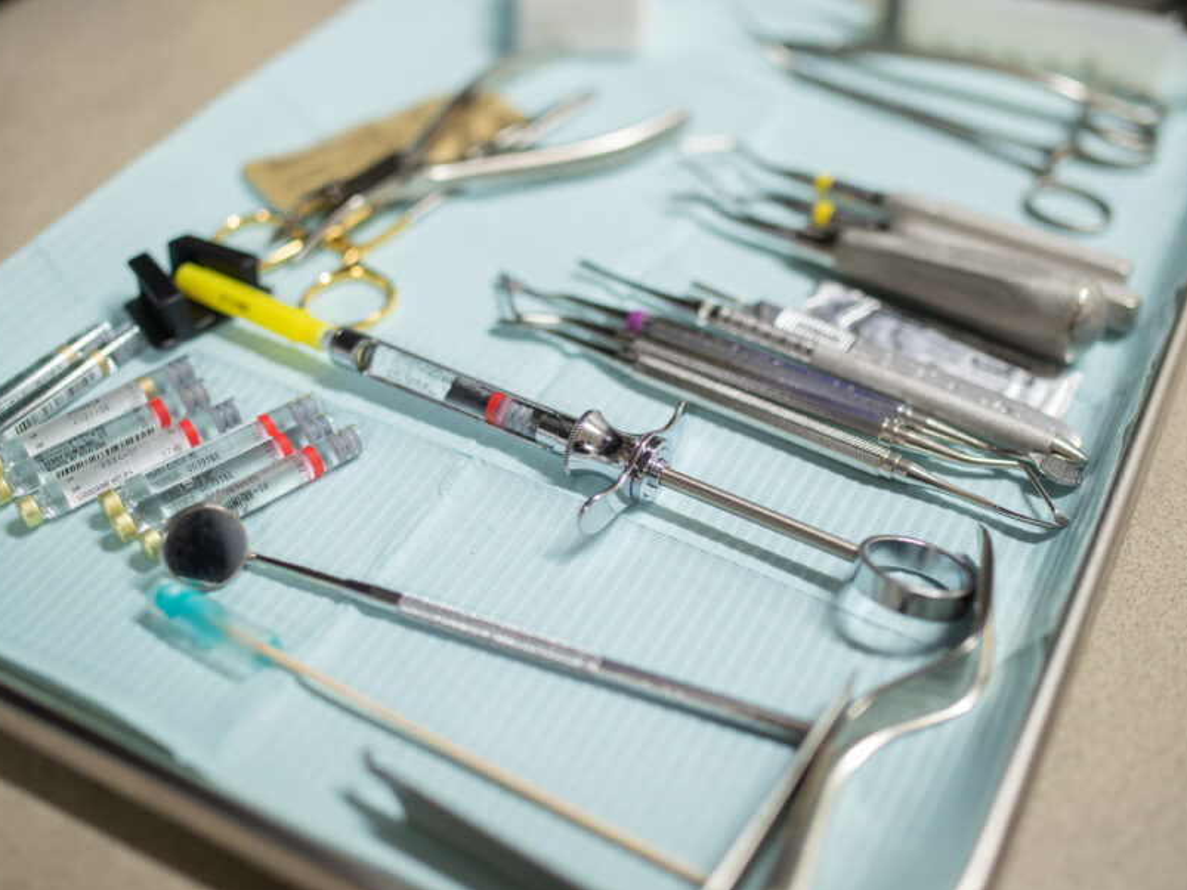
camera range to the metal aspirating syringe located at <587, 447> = 41 cm
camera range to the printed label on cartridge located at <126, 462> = 41 cm
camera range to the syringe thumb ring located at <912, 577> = 40 cm
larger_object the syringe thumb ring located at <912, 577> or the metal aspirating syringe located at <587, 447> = the metal aspirating syringe
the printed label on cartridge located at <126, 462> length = 4 cm
